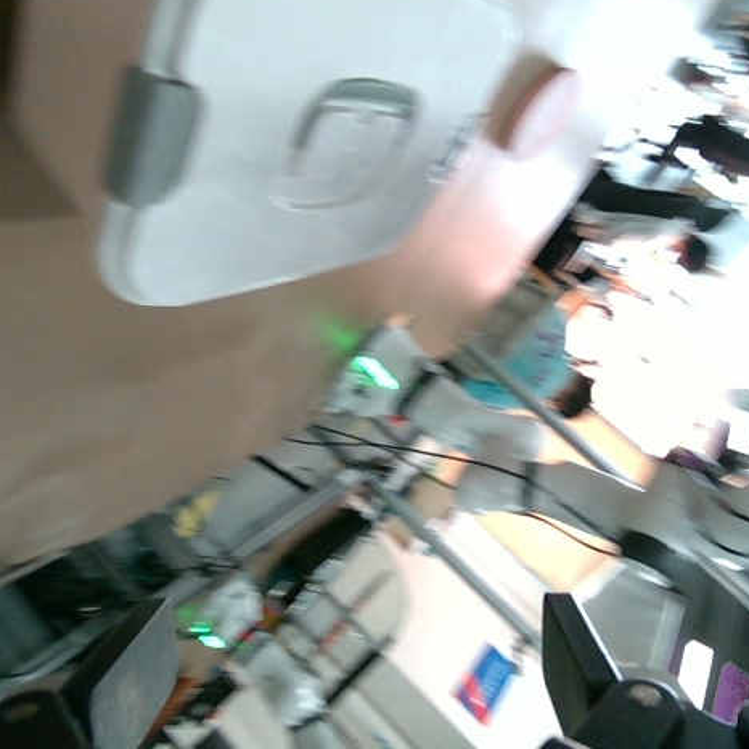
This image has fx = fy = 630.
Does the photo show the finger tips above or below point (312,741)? above
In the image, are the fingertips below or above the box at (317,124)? below
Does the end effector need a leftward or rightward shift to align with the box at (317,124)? left
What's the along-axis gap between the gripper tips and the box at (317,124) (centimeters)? about 22.3 cm
